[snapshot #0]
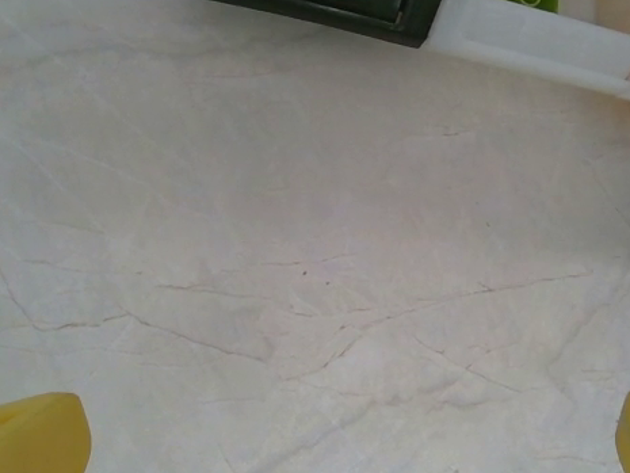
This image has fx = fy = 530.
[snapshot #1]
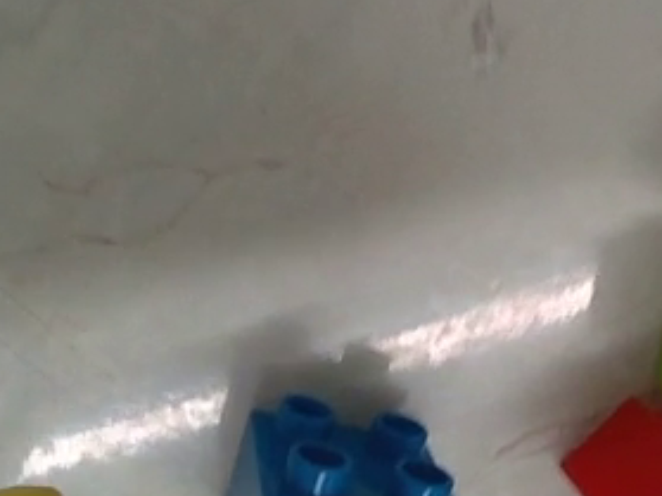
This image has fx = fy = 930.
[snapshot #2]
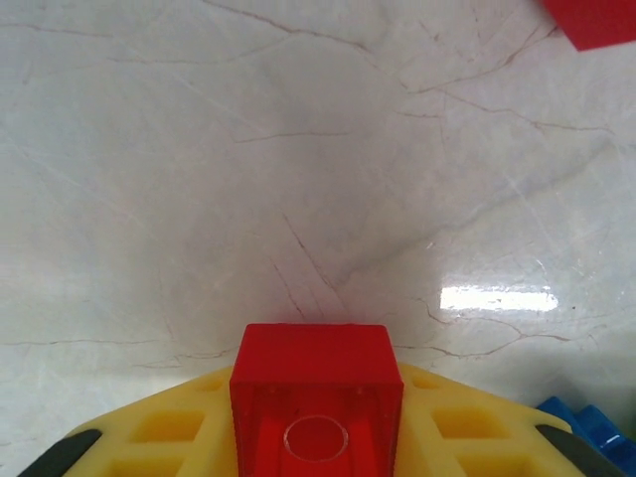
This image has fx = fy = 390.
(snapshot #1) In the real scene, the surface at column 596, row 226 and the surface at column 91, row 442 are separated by 9.1 centimeters, point to point.
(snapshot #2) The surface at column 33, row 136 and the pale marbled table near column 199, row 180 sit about 3.6 centimeters from each other.
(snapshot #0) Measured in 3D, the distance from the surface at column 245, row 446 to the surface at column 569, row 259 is 18.3 centimeters.
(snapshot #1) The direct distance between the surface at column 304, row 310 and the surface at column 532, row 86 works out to 5.3 centimeters.
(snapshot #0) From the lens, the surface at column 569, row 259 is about 26.8 centimeters away.
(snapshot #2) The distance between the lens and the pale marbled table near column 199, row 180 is 8.5 centimeters.
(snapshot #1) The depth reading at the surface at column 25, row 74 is 14.0 centimeters.
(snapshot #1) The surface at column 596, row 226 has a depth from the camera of 15.9 centimeters.
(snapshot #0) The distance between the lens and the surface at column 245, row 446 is 22.9 centimeters.
